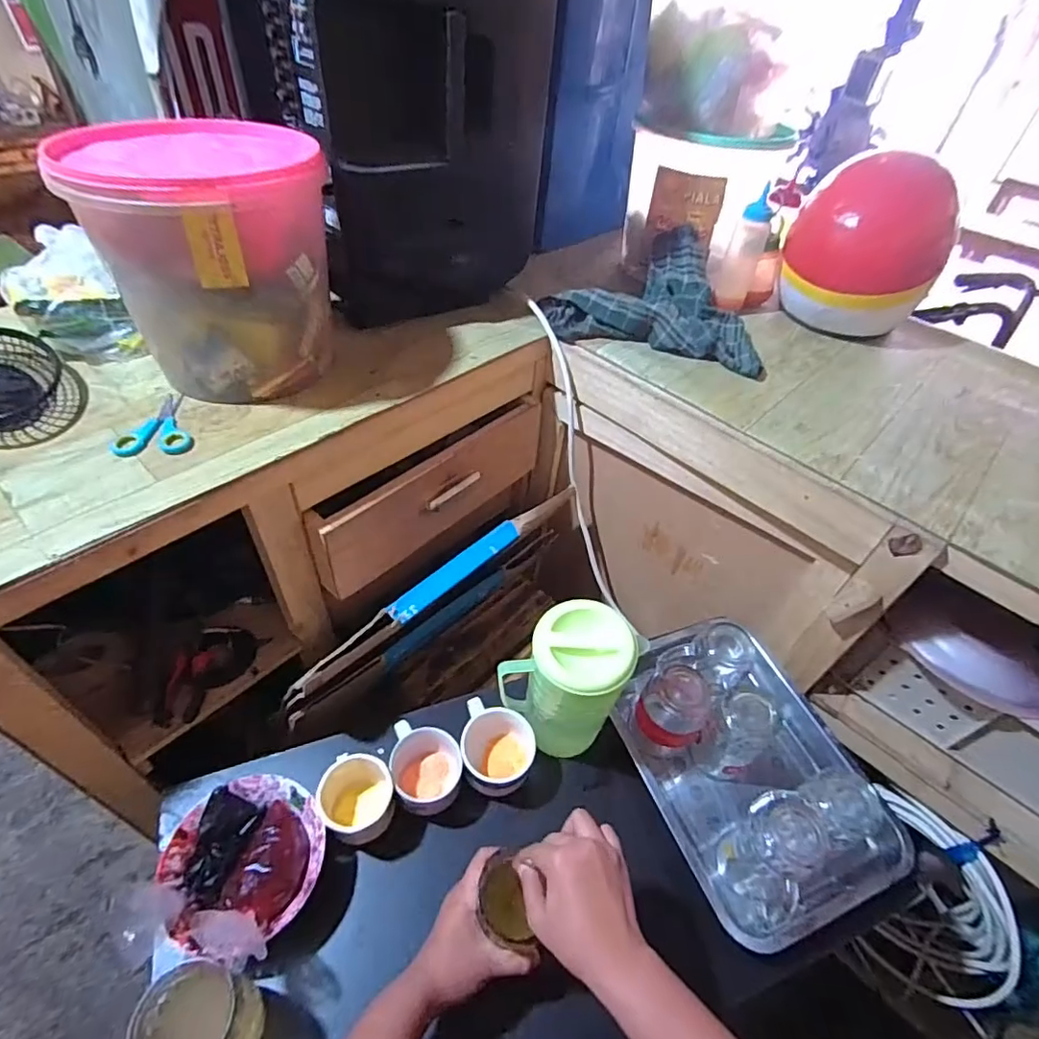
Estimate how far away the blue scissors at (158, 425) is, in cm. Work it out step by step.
Edge pixels: (113, 444), (194, 444)
True size across the view ~ 9.3 cm
Size in the image = 194 - 113 = 81 px
Focal length ~ 550 px
Distance = focal length * true size / size in the image = 550 * 9.3 / 81 = 63.1 cm
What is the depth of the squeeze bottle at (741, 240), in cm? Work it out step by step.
Edge pixels: (769, 181), (720, 309)
True size across the view ~ 22.7 cm
Size in the image = sqrt((769 - 720)**2 + (309 - 181)**2) = 137 px
Distance = focal length * true size / size in the image = 550 * 22.7 / 137 = 91.1 cm
